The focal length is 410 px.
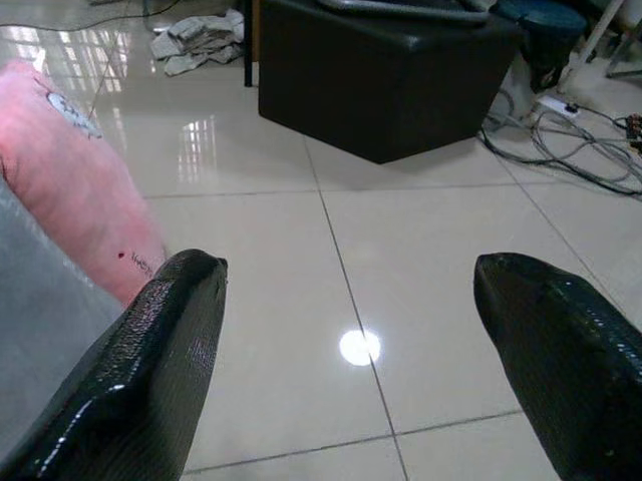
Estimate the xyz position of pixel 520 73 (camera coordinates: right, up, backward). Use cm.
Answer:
(53.2, 44.2, -107.7)

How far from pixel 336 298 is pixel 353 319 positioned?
0.163 ft

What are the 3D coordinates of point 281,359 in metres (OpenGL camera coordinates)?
(-0.061, -0.186, -0.628)

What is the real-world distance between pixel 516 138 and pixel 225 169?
0.813m

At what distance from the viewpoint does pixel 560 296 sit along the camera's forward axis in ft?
0.231

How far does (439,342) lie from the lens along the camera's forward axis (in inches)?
26.97

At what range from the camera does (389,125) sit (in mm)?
912

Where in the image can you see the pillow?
(69,190)

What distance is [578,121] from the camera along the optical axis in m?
1.260

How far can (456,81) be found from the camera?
0.924m

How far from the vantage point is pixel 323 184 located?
90.9cm

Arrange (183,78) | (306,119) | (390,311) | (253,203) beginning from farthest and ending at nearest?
(183,78), (306,119), (253,203), (390,311)

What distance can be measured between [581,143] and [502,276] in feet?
4.370

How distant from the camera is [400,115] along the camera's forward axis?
2.945ft

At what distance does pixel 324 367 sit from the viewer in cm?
62.9

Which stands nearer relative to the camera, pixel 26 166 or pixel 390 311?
pixel 26 166

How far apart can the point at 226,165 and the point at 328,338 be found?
47.0 cm

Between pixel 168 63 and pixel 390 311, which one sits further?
pixel 168 63
